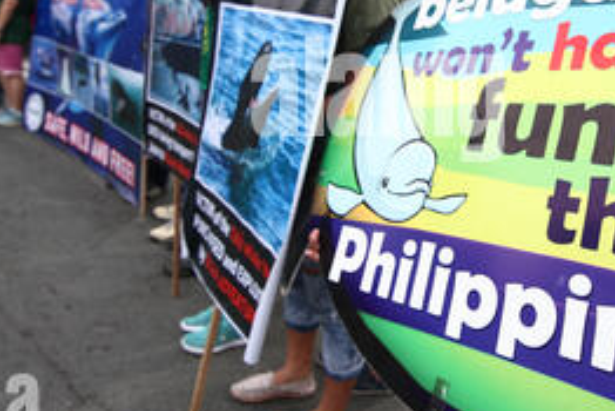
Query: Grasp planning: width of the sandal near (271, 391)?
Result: 0.08 m
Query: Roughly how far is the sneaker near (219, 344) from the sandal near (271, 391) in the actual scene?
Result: 0.29 m
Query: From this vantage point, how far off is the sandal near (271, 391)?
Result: 1.82 m
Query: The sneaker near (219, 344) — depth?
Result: 2.02 m
